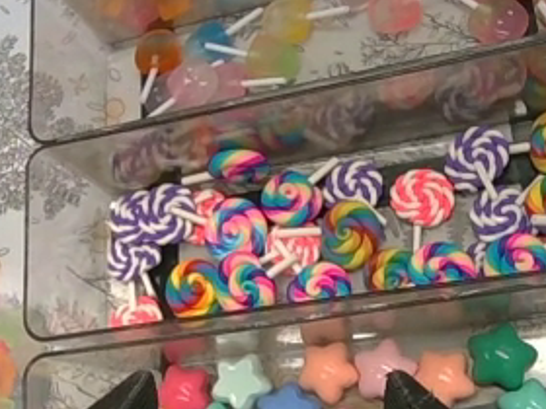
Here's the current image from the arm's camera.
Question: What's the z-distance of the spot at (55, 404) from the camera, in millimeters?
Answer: 287mm.

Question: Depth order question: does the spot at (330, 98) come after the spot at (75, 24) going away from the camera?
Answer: No.

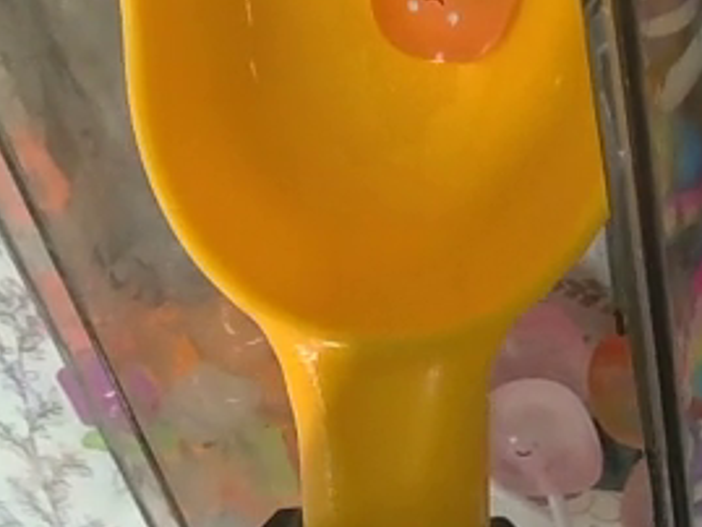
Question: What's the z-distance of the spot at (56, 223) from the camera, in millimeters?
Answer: 228mm.

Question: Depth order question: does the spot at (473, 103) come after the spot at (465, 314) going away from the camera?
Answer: Yes.

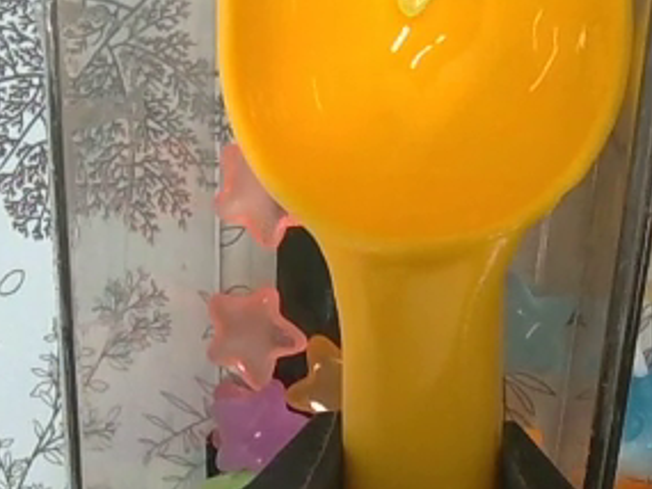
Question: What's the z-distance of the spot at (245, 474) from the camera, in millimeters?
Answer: 197mm.

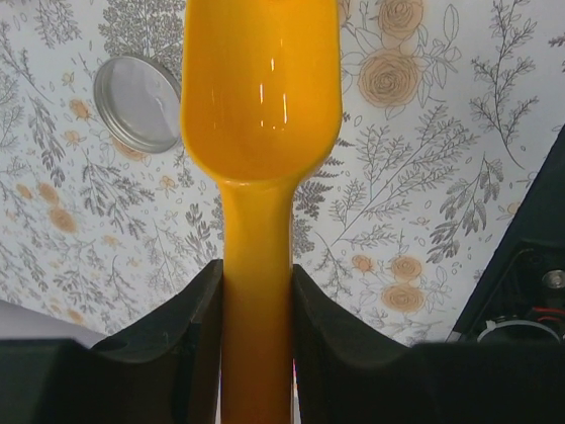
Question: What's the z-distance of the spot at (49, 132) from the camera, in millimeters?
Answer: 391mm.

